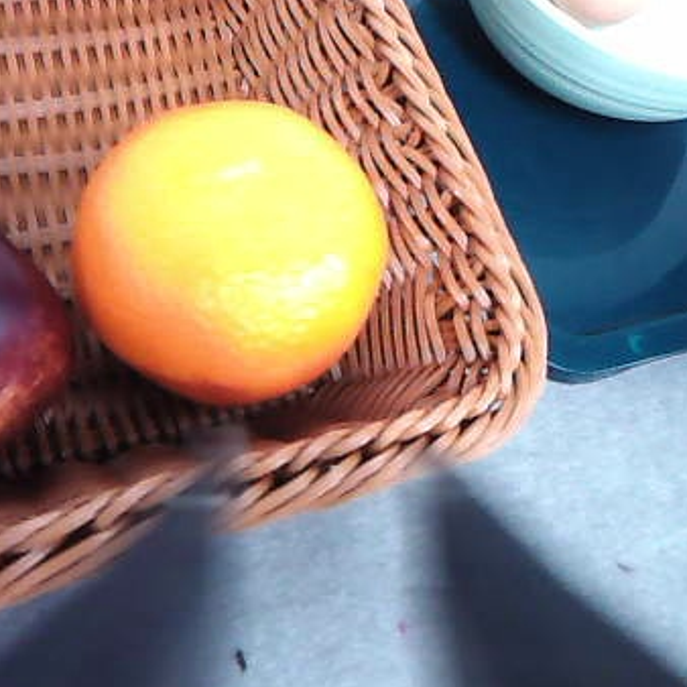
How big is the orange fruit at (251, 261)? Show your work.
True size ≈ 7.4 cm
Endpoints: (92, 173), (362, 323)
Apparent size = √((362 − 92)² + (323 − 173)²) = 309 px
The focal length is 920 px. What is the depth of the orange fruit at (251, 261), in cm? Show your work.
Distance = focal length × true size / apparent size = 920 × 7.4 / 309 = 22.0 cm
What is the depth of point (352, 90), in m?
0.263
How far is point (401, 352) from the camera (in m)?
0.245
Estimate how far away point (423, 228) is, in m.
0.243
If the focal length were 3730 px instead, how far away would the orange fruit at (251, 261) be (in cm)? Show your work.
Distance = focal length × true size / apparent size = 3730 × 7.4 / 309 = 89.3 cm
